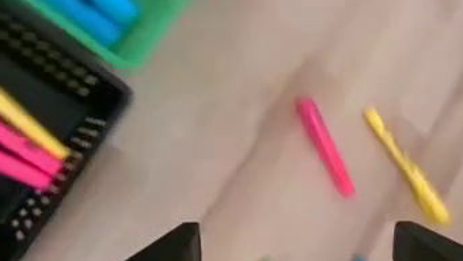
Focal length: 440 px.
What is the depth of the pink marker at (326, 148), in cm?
34.7
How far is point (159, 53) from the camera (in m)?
0.281
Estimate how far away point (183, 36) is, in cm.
28.7
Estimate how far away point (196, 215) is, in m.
0.297
